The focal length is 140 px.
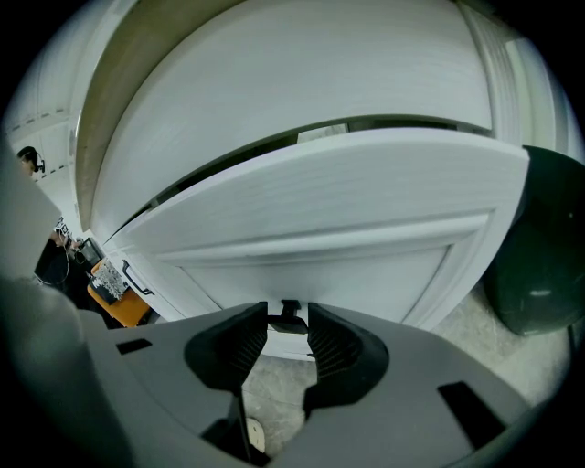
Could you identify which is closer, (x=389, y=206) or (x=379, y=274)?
(x=389, y=206)

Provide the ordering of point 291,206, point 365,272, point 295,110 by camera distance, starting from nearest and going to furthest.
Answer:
point 295,110, point 291,206, point 365,272

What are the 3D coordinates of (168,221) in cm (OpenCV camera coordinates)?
(-10.8, -1.2, 9.9)

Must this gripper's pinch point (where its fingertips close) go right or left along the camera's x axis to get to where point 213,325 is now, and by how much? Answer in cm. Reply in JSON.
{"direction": "left", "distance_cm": 3.5}

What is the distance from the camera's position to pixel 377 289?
0.327 ft

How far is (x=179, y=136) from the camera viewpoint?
0.190 feet

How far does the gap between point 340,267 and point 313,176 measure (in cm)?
6.5

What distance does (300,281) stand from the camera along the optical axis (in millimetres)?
107

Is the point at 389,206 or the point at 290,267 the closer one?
the point at 389,206

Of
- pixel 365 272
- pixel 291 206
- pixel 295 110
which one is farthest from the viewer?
pixel 365 272

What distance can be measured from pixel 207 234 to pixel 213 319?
6.1cm

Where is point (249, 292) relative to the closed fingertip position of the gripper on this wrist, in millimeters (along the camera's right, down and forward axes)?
(-32, 2, 18)

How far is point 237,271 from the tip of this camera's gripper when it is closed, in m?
0.045

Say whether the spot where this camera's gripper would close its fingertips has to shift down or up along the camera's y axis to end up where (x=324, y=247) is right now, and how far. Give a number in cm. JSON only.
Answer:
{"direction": "up", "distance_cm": 4.6}

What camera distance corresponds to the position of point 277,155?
61mm

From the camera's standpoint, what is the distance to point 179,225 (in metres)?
0.098

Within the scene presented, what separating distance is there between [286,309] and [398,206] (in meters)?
0.114

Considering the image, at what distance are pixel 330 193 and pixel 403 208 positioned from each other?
4.0cm

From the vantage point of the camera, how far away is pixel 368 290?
0.333ft

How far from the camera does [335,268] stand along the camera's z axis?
96 millimetres

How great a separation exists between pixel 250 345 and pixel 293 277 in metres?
0.063

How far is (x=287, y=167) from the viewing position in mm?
62

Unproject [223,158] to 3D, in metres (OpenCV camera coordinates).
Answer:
(-0.037, -0.042, 0.066)

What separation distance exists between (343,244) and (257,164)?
6.3cm

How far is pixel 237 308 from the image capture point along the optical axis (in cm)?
9.2

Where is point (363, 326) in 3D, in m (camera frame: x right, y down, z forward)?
(0.040, 0.050, 0.063)

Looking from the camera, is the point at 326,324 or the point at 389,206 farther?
the point at 326,324
